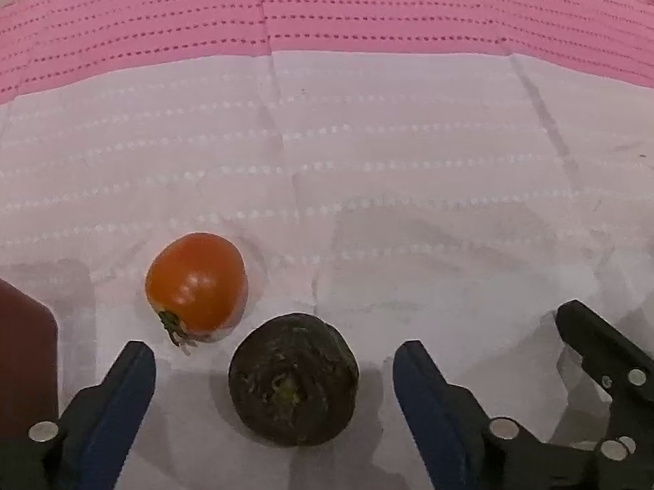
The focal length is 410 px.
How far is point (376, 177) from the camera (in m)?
0.166
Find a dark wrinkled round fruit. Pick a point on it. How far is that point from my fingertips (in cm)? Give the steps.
Where the fingertips would meet: at (275, 347), depth ≈ 13.1 cm
Dark wrinkled round fruit: at (291, 377), depth ≈ 10.8 cm
Forward = object depth − fingertip depth = 10.8 − 13.1 = -2.3 cm
Right of the fingertips ≈ 0.5 cm
Down from the fingertips ≈ 0.3 cm
Straight-line distance = √(forward² + right² + down²) = √((-2.3)² + 0.5² + 0.3²) = 2.4 cm
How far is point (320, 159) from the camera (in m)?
0.171
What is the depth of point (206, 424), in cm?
12.7
